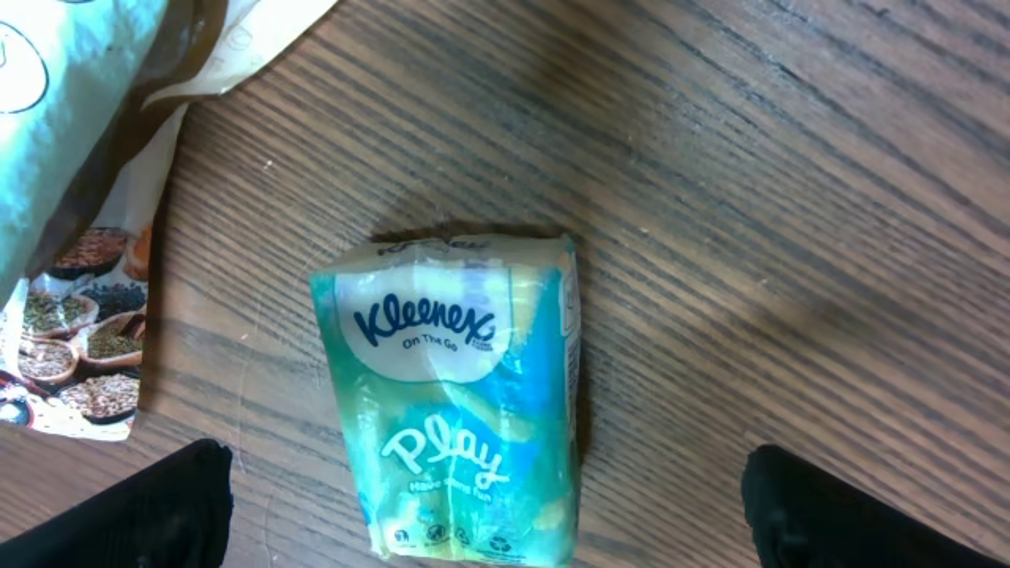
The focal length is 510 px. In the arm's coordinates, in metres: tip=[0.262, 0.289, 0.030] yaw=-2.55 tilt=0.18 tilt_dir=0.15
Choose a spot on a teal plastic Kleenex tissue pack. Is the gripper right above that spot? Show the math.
Teal plastic Kleenex tissue pack: at (447, 314)
Where the gripper would land: (507, 435)
Gap right in the picture ≈ -0.012 m
Gap up in the picture ≈ 0.025 m
Picture right, in the arm's axes = (cos(yaw), sin(yaw)) = (cos(-2.55), sin(-2.55)) = (-0.830, -0.558)
Picture up, in the arm's axes = (-sin(yaw), cos(yaw)) = (0.558, -0.830)
Move = gap right × picture right + gap up × picture up = -0.012 × (-0.830, -0.558) + 0.025 × (0.558, -0.830) = (0.024, -0.014) m
Goal = tip + move = (0.262, 0.289) + (0.024, -0.014) = (0.286, 0.275) m
Length of the move = √(0.024² + (-0.014)²) = 0.028 m
Lined up (within 0.02 m)? 0.028 ≥ 0.02, so no
